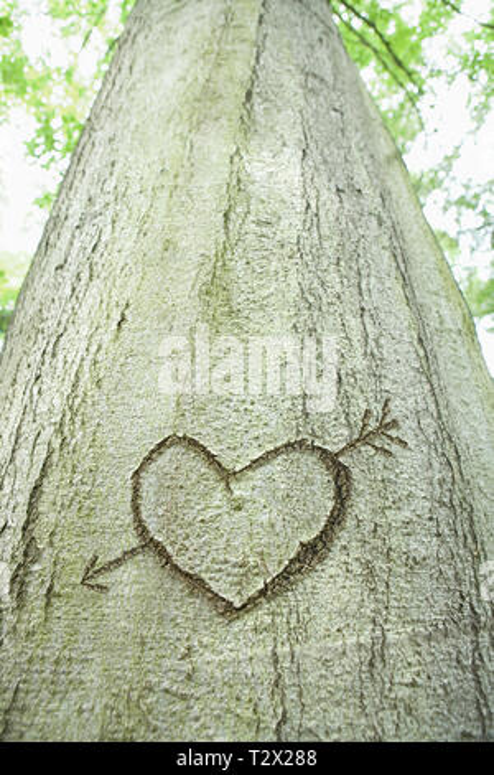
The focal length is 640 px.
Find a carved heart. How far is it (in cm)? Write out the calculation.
Pixel: (239, 515)
Opposite edges: (134, 513), (343, 513)
Span in the image = 343 − 134 = 209 px
Actual span ≈ 19.0 cm
Depth = focal length × actual span ÷ span in the image = 640 × 19.0 ÷ 209 = 58.2 cm
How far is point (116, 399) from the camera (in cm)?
64.6
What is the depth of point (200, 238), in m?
0.739
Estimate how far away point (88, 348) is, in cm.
69.0
